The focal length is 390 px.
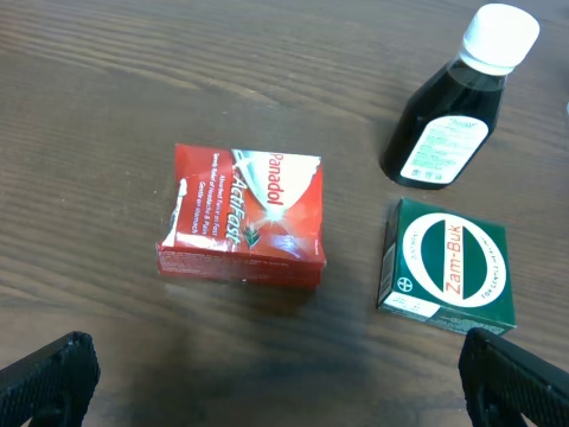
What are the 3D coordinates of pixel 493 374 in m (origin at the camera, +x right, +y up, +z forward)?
(0.045, -0.034, 0.083)

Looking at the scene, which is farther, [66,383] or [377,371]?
[377,371]

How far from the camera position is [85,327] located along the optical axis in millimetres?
187

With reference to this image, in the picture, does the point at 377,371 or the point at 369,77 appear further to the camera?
the point at 369,77

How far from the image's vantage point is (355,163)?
272mm

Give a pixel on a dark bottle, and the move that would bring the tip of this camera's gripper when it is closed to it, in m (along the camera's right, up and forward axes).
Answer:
[454, 107], offset (0.096, 0.091, 0.114)

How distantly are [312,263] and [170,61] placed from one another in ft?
0.712

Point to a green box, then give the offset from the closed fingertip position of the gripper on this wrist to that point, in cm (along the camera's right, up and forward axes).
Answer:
(447, 266), offset (9.0, 0.6, 10.9)

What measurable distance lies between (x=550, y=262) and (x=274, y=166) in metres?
0.184

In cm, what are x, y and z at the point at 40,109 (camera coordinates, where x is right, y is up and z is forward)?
(-17.1, 7.3, 26.2)

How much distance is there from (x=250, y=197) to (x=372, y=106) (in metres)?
0.157

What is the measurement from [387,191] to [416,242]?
60 mm

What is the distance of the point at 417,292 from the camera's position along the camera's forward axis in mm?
194

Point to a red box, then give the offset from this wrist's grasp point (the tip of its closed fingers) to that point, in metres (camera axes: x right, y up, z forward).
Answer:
(243, 216), offset (-0.016, 0.032, 0.101)

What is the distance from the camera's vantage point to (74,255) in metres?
0.206

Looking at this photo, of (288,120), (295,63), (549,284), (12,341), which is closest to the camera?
(12,341)

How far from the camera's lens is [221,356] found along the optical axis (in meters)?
0.188

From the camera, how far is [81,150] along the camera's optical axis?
0.812 ft

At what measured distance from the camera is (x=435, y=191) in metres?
0.266

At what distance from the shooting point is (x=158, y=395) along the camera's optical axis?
6.88 inches
